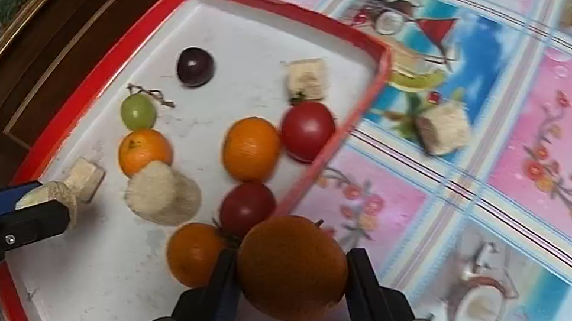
### Would the red-rimmed white tray @ (91,285) be left of centre in a horizontally flipped copy of this image?
no

### Which way would a fan aimed from the beige chunk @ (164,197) at the orange @ (252,143) push the air, left or right as seen by the camera?
right

### The beige chunk is not as close as the orange @ (252,143) to which side edge of the photo, right or left?
right

### If this photo were flipped upside down, would the beige chunk appear below the orange @ (252,143)?
no

